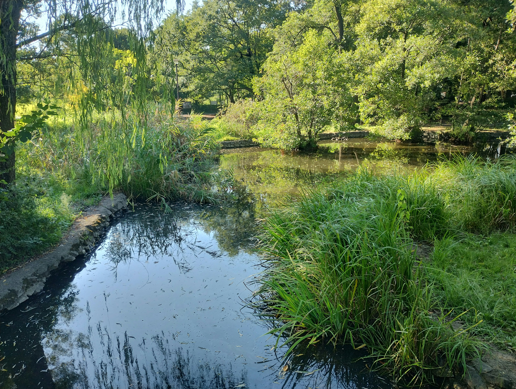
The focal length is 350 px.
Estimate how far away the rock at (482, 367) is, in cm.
234.0
